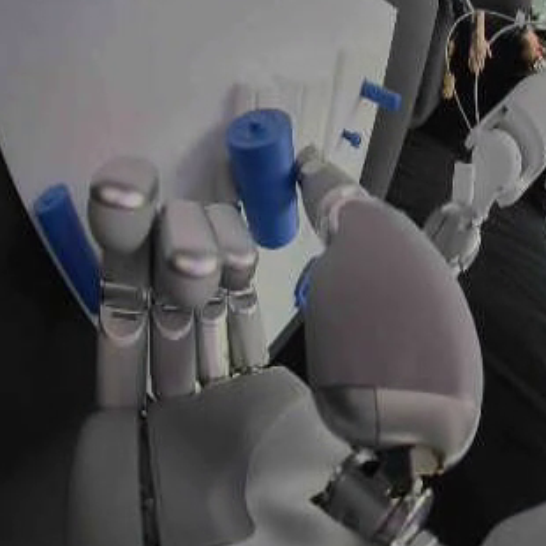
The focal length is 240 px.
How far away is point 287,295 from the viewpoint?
12.73 inches

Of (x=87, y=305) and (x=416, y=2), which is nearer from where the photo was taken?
(x=87, y=305)

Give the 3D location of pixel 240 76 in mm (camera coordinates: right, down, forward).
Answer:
(-18, -85, 108)

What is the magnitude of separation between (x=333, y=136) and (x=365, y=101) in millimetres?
78

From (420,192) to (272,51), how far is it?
175.7 centimetres

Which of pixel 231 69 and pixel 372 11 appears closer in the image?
pixel 231 69

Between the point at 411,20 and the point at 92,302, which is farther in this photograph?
the point at 411,20

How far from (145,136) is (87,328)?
3.57 inches

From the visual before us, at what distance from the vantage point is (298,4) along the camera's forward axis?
0.107 m

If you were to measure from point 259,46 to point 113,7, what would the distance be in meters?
0.080

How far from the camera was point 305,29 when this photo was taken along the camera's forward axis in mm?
121

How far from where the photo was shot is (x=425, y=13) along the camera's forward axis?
297 millimetres

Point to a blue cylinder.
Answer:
[261, 177]

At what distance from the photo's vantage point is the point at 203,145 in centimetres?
11.4

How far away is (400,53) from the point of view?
0.932ft

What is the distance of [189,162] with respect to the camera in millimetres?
113

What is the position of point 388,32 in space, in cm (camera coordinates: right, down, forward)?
(14.7, -23.2, 20.7)

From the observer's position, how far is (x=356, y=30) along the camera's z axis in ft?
0.521
